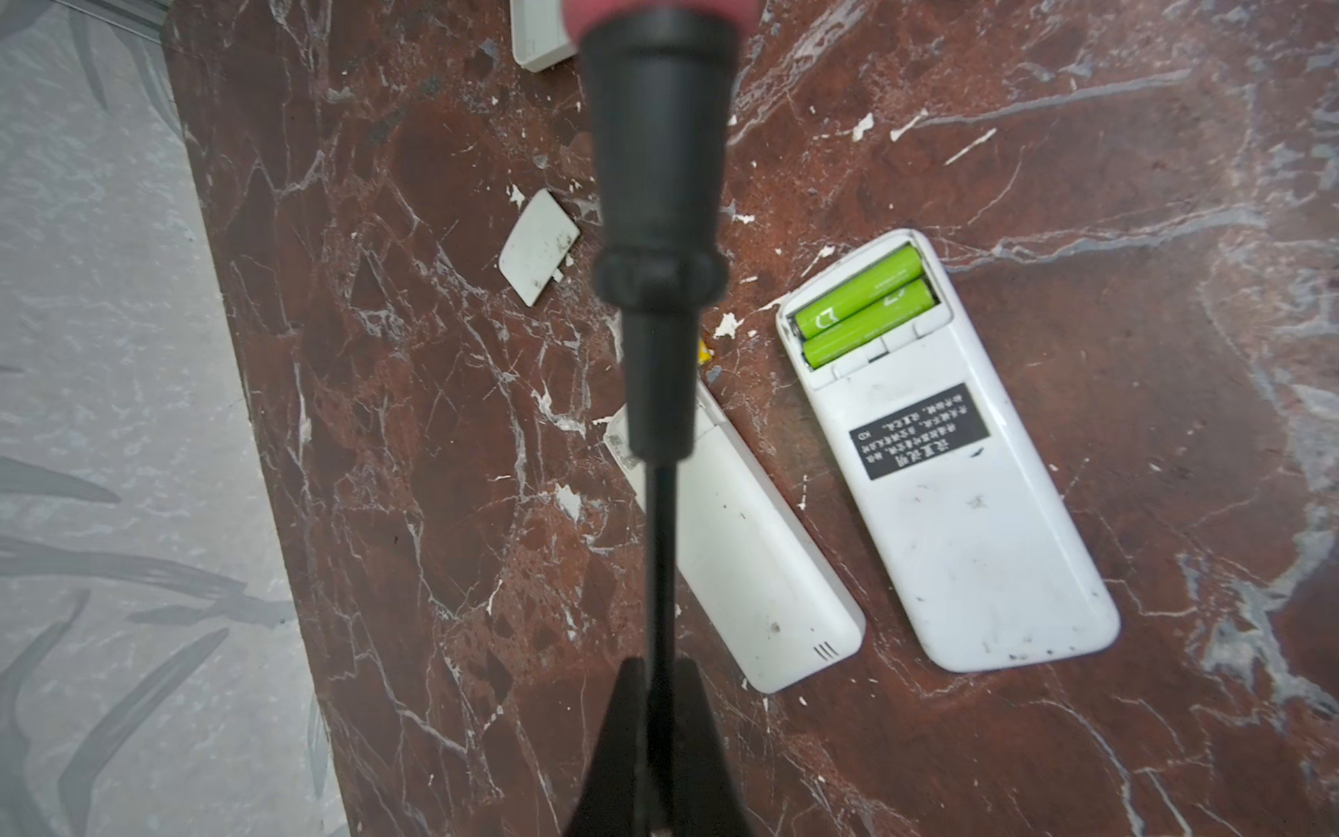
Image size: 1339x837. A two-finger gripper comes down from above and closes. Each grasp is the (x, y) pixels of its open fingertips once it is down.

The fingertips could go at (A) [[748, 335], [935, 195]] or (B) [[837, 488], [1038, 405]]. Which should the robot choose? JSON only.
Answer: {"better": "B", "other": "slips"}

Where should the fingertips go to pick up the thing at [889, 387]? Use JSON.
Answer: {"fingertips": [[823, 485], [1053, 394]]}

